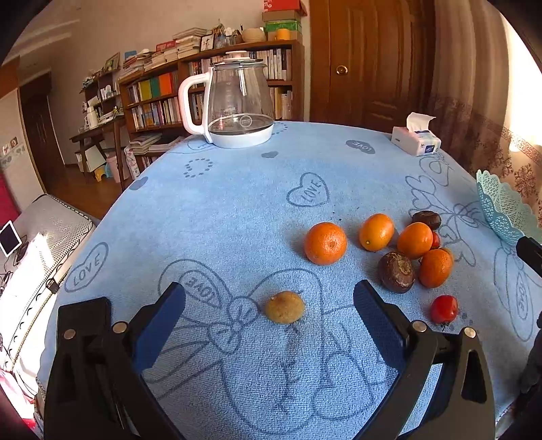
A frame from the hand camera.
Query: How far does the white handle lie from the point of view of this shot (centimetres)? Leave out the unit.
Result: 34.5
Query: I need the actual distance from the dark brown fruit at 396,271 to the blue tablecloth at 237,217, not the on-screen one. (Unit: centimetres) Leave out the unit.
Result: 17.9
Query: Give me the depth of the blue tablecloth. (Unit: centimetres) Leave out the unit.
Result: 24.2
Query: Depth of the wooden door from the viewer (centimetres)? Leave out the unit.
Result: 90.2
Query: Jaw opening for the small tan fruit at 284,306 (centimetres)? Leave out the unit.
Result: 2.9
